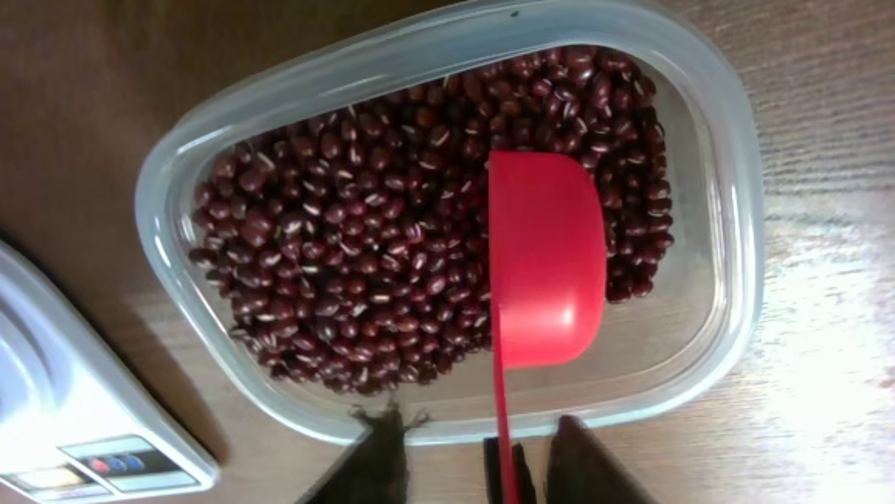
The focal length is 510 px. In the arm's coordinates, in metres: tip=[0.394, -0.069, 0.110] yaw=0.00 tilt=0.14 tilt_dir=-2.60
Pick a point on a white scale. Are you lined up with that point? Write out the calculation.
White scale: pixel (90, 445)
Spot straight below the gripper: (502, 323)
Offset right in the image ≈ -0.244 m
Offset up in the image ≈ -0.162 m
Image right, in the arm's axes = (cos(yaw), sin(yaw)) = (cos(0.00), sin(0.00)) = (1.000, 0.000)
Image up, in the arm's axes = (-sin(yaw), cos(yaw)) = (0.000, 1.000)
Move = offset right × image right + offset up × image up = -0.244 × (1.000, 0.000) + (-0.162) × (0.000, 1.000) = (-0.244, -0.162) m
Target = tip + move = (0.394, -0.069) + (-0.244, -0.162) = (0.150, -0.231) m
Distance to move = √((-0.244)² + (-0.162)²) = 0.293 m
Lined up (within 0.02 m)? 0.293 ≥ 0.02, so no
